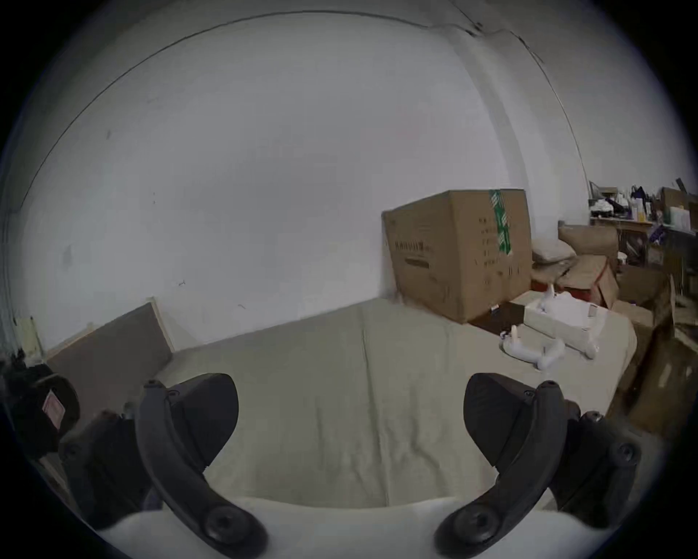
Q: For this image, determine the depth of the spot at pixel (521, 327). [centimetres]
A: It's about 54 cm away.
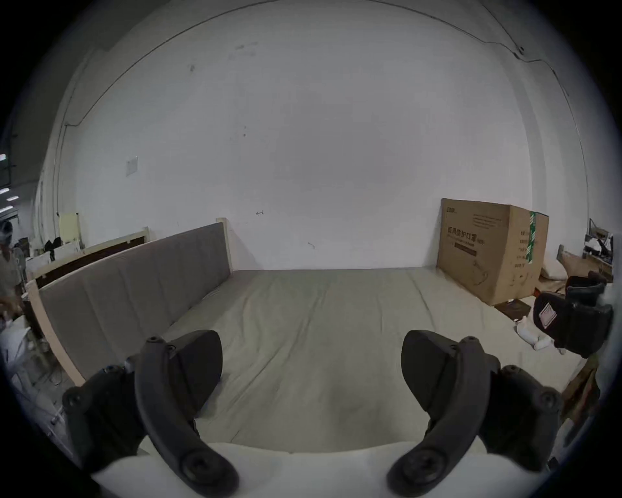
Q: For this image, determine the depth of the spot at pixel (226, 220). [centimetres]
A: It's about 115 cm away.
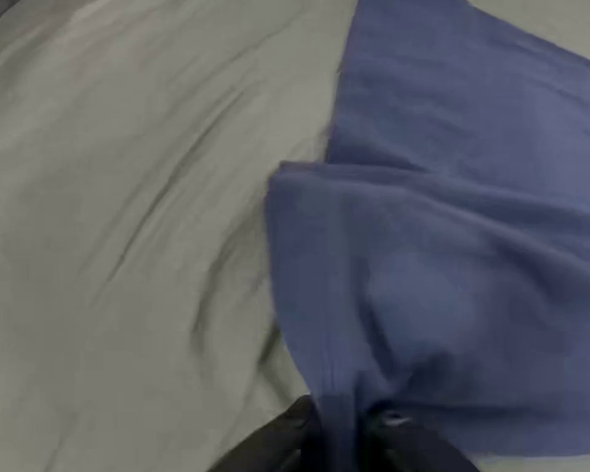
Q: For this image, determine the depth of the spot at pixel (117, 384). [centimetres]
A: It's about 12 cm away.
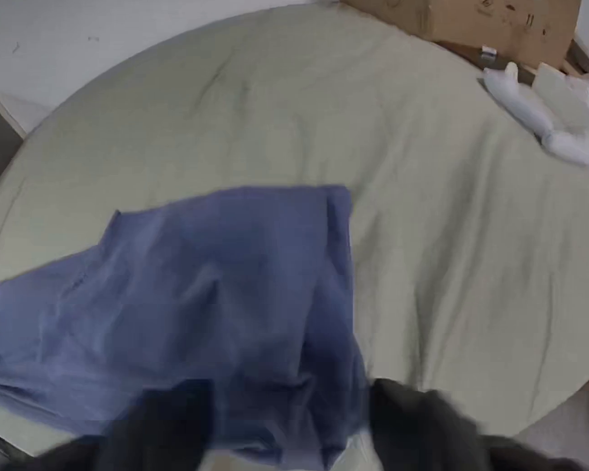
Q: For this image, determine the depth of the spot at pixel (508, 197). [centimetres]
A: It's about 14 cm away.
